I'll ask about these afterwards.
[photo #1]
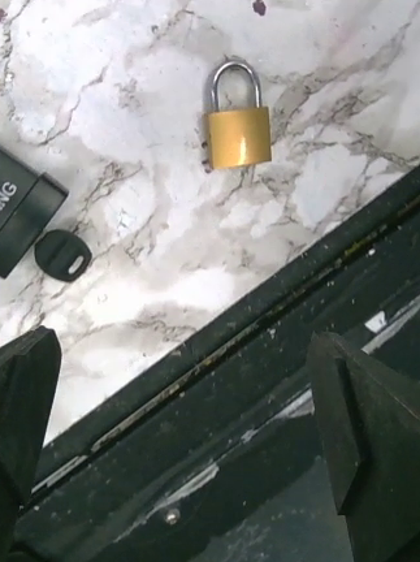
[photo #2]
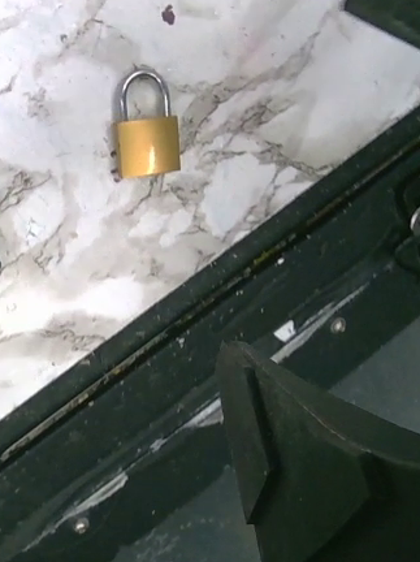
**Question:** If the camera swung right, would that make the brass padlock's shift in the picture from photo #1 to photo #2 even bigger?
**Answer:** Yes.

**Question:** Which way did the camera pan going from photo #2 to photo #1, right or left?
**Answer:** Left.

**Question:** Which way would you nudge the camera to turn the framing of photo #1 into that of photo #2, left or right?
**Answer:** Right.

